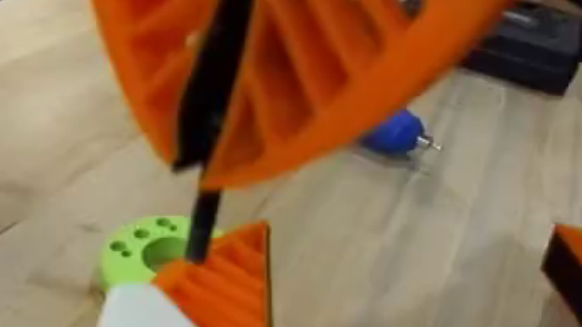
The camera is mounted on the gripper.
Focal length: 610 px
| spatial distance the spot at (179, 142) to the screw near (204, 225) (cm) | 2 |
| the screw near (204, 225) or the spot at (191, 198) in front | screw near (204, 225) |
| lens-to-spot at (85, 140) distance (cm) | 53 |
| depth reading for the spot at (398, 157) (cm) | 60 |
| camera-to-spot at (179, 142) distance (cm) | 13 |
